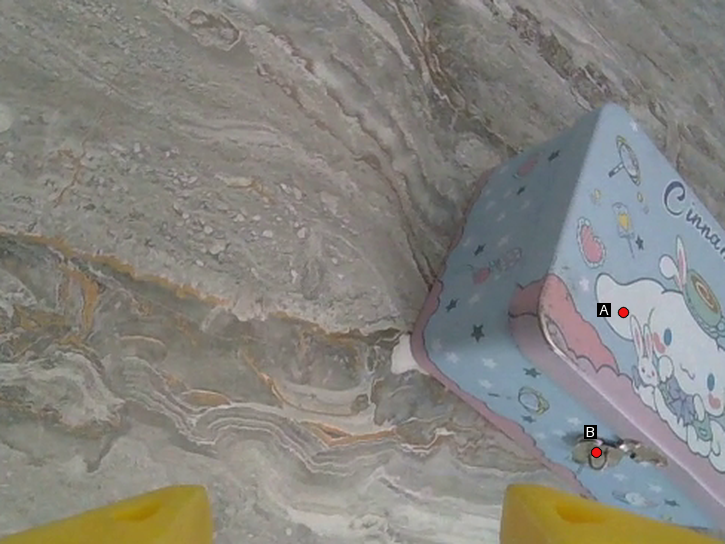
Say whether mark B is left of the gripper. No
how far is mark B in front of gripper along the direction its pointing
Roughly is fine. Roughly 0.13 m
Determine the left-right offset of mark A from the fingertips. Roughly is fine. 0.10 m to the right
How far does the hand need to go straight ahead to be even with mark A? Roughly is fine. Roughly 0.13 m
